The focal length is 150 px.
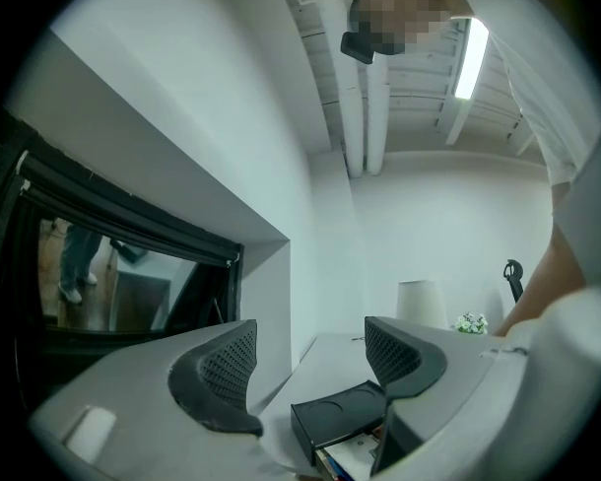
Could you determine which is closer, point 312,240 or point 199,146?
point 199,146

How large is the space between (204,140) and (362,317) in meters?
1.30

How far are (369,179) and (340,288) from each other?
4.012 ft

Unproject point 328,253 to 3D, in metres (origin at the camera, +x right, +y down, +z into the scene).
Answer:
(0.239, 0.114, 1.246)

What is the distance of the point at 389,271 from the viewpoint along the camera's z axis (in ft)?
3.94

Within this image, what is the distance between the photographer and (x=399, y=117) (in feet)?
3.96

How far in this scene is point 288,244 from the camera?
709 millimetres

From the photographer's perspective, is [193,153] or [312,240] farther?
[312,240]

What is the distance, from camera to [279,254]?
2.321 feet

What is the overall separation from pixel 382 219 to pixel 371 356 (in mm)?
1516

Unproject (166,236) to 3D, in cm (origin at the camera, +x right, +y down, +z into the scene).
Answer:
(-44.1, -1.5, 39.7)

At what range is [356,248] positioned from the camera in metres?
1.20

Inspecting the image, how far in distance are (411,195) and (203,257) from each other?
1.83 m

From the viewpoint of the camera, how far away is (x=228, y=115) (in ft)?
1.08

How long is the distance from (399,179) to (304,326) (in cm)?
170.4

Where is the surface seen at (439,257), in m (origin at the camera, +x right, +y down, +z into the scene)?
(1.305, 0.161, 1.078)

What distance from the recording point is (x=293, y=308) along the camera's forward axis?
24.95 inches

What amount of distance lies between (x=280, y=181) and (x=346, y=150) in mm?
1070

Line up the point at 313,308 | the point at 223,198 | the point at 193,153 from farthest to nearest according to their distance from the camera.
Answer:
the point at 313,308
the point at 223,198
the point at 193,153

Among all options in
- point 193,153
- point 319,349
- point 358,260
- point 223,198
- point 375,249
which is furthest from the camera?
point 375,249

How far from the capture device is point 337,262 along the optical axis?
3.949 ft

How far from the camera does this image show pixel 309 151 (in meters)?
1.53

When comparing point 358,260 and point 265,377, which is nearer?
point 265,377
